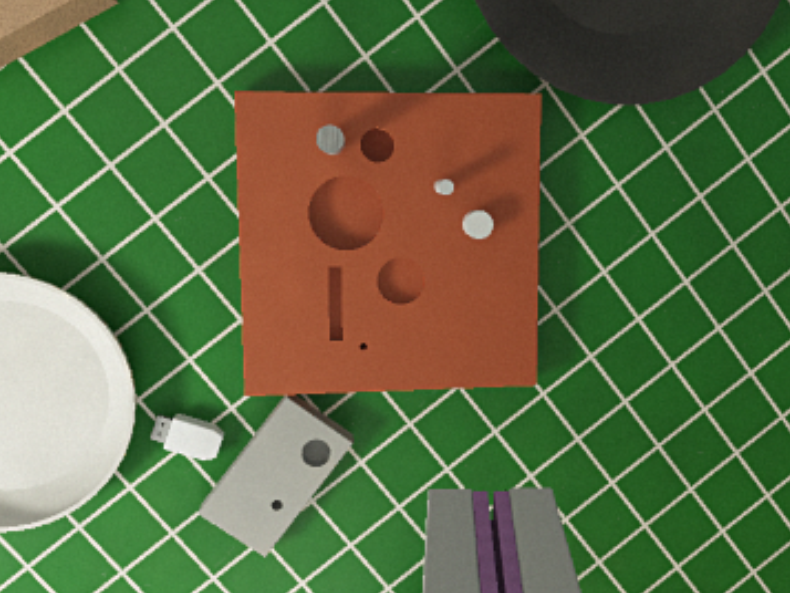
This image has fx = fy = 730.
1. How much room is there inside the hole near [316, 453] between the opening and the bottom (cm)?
0.9
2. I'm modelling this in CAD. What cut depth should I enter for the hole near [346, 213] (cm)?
0.8
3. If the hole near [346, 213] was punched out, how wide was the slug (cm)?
4.1
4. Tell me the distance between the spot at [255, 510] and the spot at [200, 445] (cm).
4.9
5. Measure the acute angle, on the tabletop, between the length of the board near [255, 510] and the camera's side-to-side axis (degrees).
53
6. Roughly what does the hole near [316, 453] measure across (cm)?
1.7
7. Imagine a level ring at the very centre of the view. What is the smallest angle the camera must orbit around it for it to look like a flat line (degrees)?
79
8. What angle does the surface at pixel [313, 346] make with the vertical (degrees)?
90
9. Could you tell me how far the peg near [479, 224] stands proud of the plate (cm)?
1.0
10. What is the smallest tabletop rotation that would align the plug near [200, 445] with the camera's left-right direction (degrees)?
20
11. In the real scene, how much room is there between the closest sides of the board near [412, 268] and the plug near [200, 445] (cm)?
2.8
